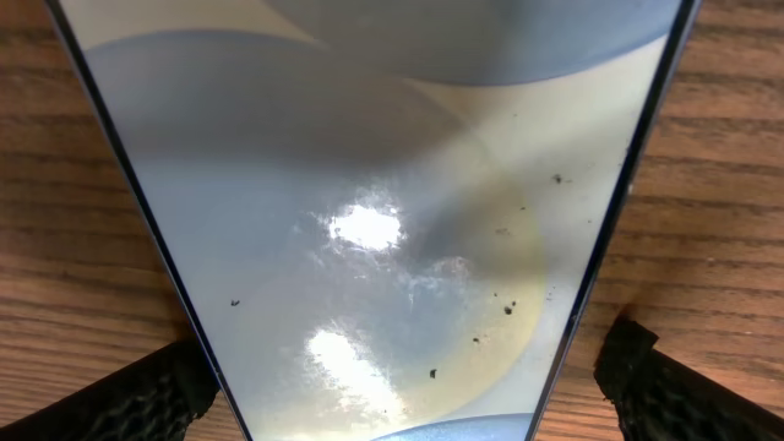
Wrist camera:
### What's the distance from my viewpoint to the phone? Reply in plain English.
Estimated at 0.064 meters.

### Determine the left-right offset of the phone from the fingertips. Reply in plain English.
That's 0.001 meters left.

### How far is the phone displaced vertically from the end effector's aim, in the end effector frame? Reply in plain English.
0.054 meters up relative to the gripper axis.

